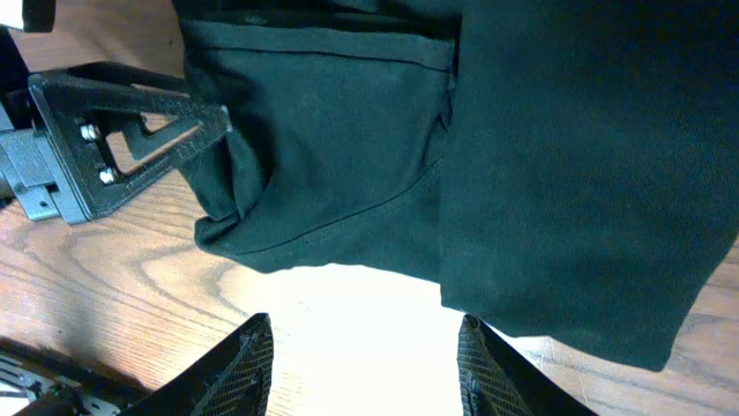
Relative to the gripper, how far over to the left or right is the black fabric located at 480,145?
Right: 6.1 centimetres
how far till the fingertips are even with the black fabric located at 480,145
12.7 centimetres
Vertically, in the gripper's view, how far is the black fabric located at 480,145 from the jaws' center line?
Up: 1.7 centimetres
